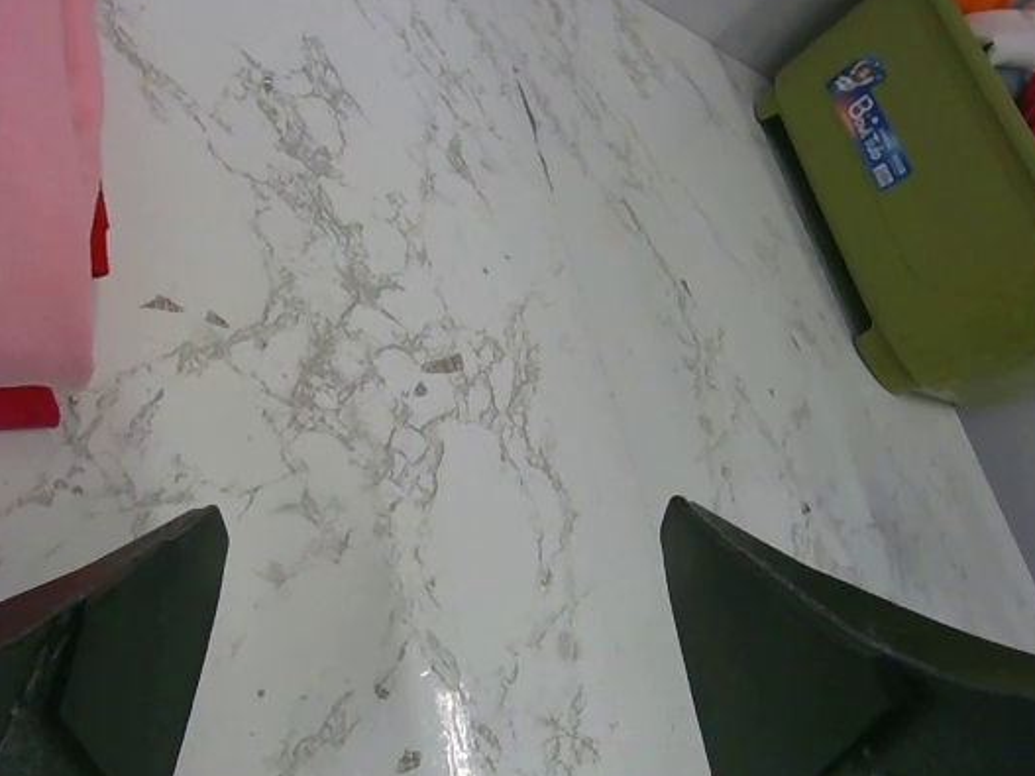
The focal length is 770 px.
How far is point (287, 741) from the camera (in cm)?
24.3
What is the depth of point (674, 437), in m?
0.436
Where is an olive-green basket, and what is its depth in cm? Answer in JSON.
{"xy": [927, 207], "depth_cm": 60.0}
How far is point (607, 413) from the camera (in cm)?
40.9
